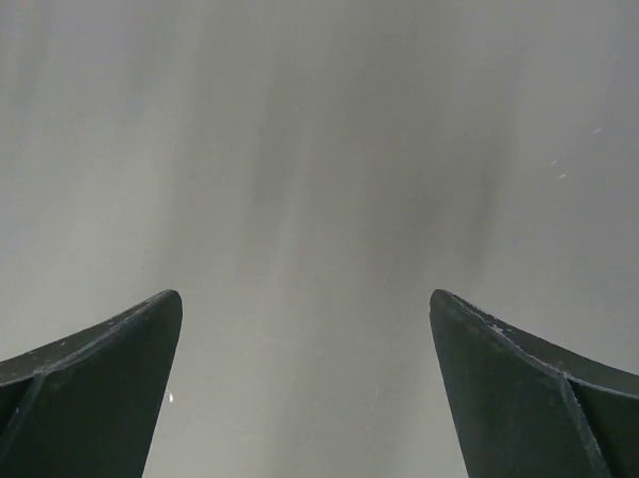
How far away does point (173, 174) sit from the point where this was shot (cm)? 31.7 cm
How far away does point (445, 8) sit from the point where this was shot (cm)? 25.2 cm
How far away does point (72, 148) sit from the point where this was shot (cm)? 35.1 cm
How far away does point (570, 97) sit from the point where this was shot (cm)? 23.1 cm
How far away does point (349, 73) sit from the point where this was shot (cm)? 27.1 cm
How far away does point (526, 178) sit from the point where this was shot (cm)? 23.9 cm
